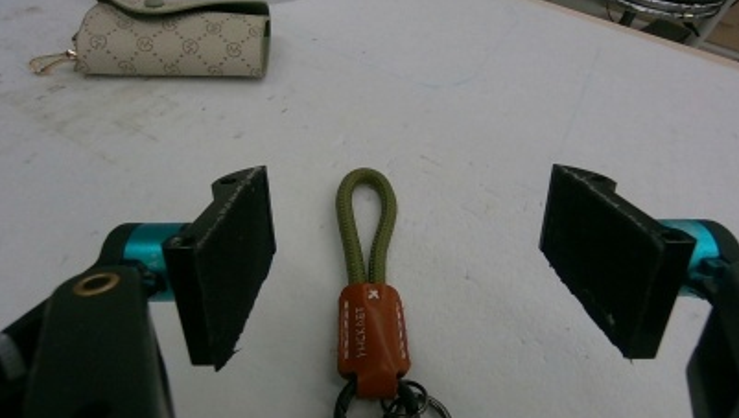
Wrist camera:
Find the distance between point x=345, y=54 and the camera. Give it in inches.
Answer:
10.9 in
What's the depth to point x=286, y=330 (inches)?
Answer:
5.6 in
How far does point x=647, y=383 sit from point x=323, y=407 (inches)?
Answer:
4.5 in
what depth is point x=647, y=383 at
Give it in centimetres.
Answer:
14.0 cm
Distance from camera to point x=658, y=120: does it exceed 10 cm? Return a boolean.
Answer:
true
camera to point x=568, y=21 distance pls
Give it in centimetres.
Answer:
34.5 cm
